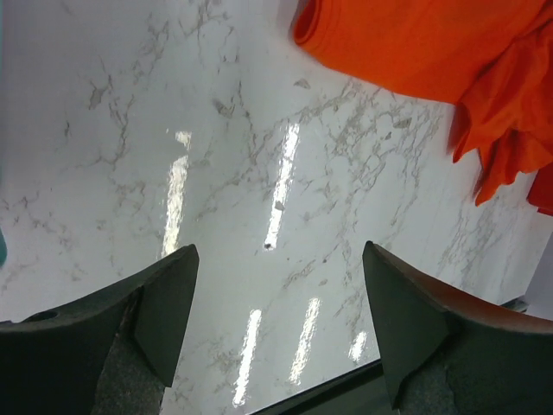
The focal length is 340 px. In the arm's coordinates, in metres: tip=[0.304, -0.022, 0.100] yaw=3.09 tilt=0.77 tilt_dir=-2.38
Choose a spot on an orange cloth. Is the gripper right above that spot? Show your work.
Orange cloth: pixel (477, 55)
Spot straight below the gripper: (200, 196)
Gap right in the image ≈ 0.289 m
Gap up in the image ≈ 0.095 m
Image right, in the arm's axes = (cos(yaw), sin(yaw)) = (cos(3.09), sin(3.09)) = (-0.999, 0.052)
Image up, in the arm's axes = (-sin(yaw), cos(yaw)) = (-0.052, -0.999)
Move = gap right × image right + gap up × image up = 0.289 × (-0.999, 0.052) + 0.095 × (-0.052, -0.999) = (-0.294, -0.080) m
Target = tip + move = (0.304, -0.022) + (-0.294, -0.080) = (0.010, -0.102) m
Distance to move = √((-0.294)² + (-0.080)²) = 0.305 m
Lined up (within 0.02 m)? 0.305 ≥ 0.02, so no
